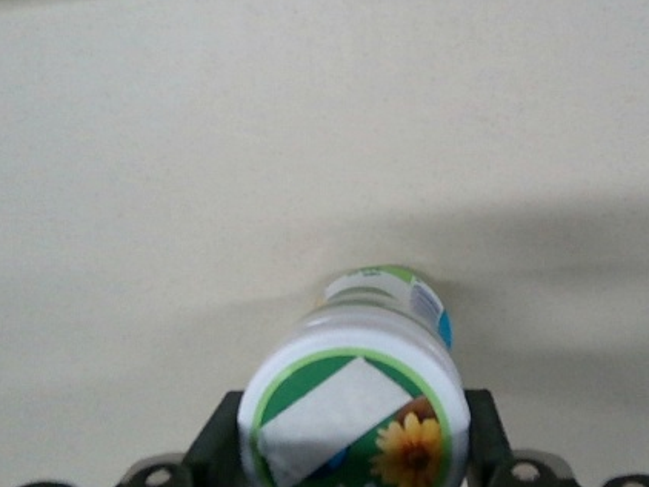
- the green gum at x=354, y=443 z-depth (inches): 5.5
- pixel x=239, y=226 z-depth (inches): 9.1
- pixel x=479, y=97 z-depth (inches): 8.1
